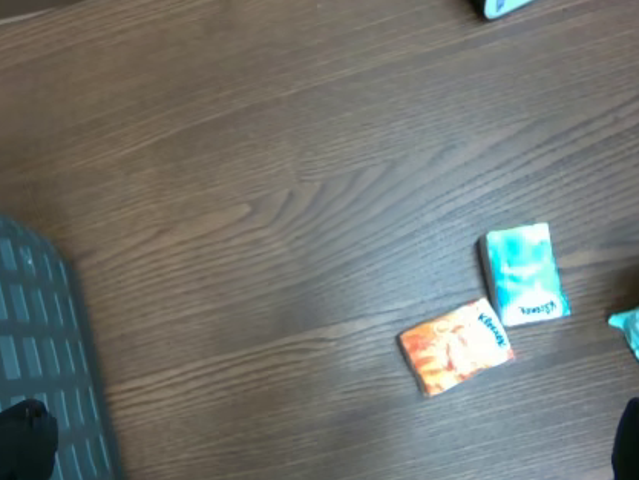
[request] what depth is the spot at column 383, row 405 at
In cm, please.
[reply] About 40.0 cm.
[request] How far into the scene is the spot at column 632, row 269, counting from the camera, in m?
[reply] Around 0.401 m.
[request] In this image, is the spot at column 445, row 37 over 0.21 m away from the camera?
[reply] yes
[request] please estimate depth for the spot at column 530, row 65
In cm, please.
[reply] 44.3 cm from the camera.
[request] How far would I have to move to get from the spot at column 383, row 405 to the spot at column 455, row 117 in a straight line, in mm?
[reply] 255 mm or so.
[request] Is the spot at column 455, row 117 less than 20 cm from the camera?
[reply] no
